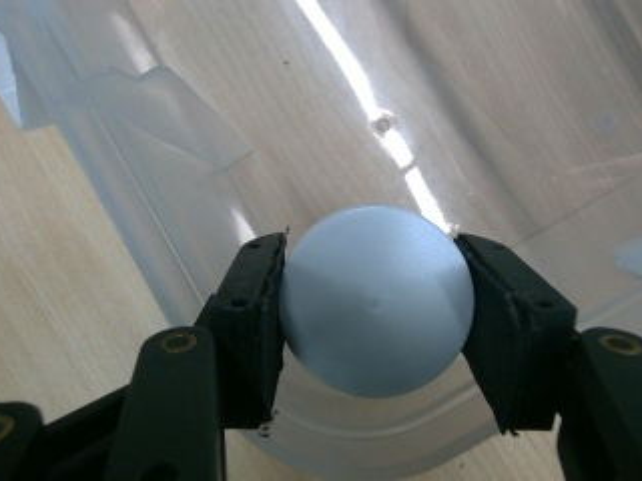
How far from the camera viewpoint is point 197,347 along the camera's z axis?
6.9 cm

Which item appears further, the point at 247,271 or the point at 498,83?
the point at 498,83

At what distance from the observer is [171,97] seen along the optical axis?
18.7 centimetres

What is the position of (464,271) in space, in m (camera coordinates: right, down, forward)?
(0.029, 0.006, 0.087)

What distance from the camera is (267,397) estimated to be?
7.7 centimetres

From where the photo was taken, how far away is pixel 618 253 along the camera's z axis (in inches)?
6.97

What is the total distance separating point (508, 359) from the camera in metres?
0.073

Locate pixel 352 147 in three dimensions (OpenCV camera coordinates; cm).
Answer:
(1.3, -3.9, 18.3)

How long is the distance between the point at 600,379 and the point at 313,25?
172mm

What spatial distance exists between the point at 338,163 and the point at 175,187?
0.230 feet

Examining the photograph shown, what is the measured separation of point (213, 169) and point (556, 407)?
155mm

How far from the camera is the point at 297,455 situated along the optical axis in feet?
0.615

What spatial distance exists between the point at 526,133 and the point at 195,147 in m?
0.139

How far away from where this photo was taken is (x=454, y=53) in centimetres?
18.0

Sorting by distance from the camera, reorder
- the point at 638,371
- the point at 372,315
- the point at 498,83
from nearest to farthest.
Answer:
the point at 638,371
the point at 372,315
the point at 498,83

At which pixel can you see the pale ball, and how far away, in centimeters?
(374, 299), 8.3 centimeters

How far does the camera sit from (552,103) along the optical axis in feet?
0.584

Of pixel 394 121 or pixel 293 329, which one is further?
pixel 394 121
